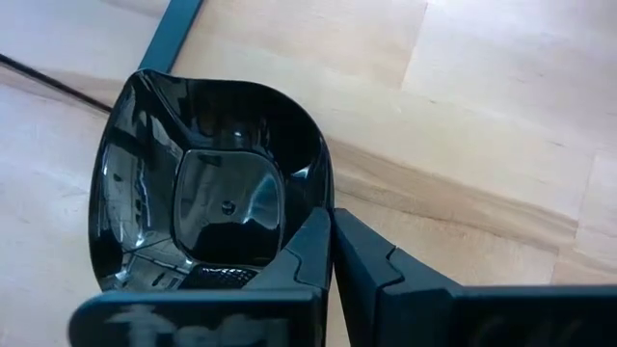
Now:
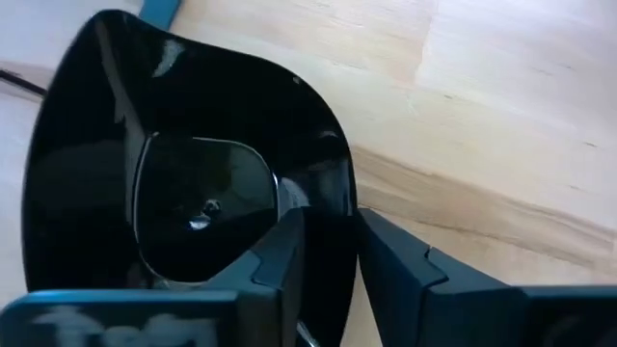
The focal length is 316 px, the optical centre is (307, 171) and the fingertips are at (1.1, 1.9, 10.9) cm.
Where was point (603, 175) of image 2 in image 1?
[568, 171]
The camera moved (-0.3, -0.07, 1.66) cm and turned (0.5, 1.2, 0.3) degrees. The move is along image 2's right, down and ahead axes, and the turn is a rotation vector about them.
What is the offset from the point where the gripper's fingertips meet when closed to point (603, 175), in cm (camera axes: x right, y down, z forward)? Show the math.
In image 1: (568, 171)
Lens distortion: small
With the camera's turn undone = (568, 171) rotated by (-0.5, -1.2, -0.3) degrees = (557, 172)
Shift in x = 557 − 603 = -46 px
Pixels from centre = 557 − 307 = 250 px
Depth = (focal length × move right − pixels from centre × move ahead) / shift = (316 × (-0.3) − 250 × 1.66) / (-46) = (-94.8 − 415) / (-46) = -509.8 / (-46) = 11.1 cm
Right of the camera ≈ 10.6 cm
Down from the camera ≈ 0.1 cm
Offset = (right, down, depth) − fingertips = (10.6, 0.1, 11.1) − (1.1, 1.9, 10.9) = (9.5, -1.8, 0.2) cm
Between the fingers? no
